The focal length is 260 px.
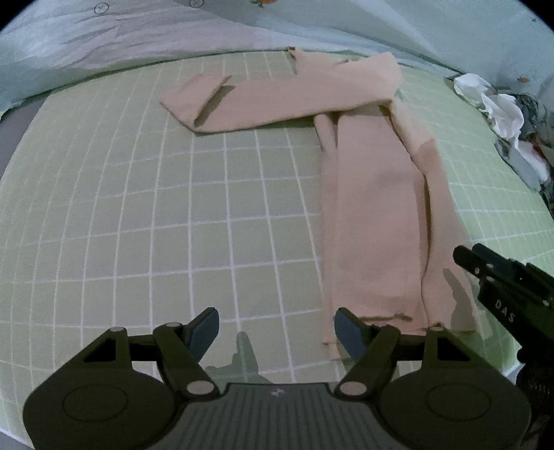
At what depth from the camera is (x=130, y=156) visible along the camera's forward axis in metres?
0.255

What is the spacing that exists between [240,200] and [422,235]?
202mm

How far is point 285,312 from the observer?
0.214m

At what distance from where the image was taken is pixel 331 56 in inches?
15.96

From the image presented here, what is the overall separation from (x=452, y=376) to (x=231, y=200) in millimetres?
231

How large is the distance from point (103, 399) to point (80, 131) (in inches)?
15.43

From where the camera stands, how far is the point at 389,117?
0.312 meters

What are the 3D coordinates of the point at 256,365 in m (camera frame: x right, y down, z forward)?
(-0.018, 0.090, 0.194)

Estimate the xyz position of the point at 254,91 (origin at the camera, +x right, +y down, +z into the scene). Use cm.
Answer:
(-3.6, -23.4, 32.1)

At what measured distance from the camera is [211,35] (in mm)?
340

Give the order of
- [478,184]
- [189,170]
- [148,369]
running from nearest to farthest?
[148,369] → [189,170] → [478,184]

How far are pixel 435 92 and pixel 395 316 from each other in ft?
1.789

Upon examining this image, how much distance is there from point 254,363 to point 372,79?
40.5 centimetres

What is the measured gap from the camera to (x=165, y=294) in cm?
20.6

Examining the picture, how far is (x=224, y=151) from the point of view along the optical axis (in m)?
0.271

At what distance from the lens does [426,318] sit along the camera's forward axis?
22.2 cm

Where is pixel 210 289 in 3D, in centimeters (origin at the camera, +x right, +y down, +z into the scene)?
(-5.8, 3.1, 21.3)

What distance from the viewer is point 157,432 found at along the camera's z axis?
0.041 meters

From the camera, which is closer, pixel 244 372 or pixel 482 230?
pixel 244 372

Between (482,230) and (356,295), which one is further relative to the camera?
(482,230)

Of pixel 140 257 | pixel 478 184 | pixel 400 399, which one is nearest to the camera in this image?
pixel 400 399

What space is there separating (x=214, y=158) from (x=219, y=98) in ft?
0.376

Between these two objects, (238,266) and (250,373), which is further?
(238,266)
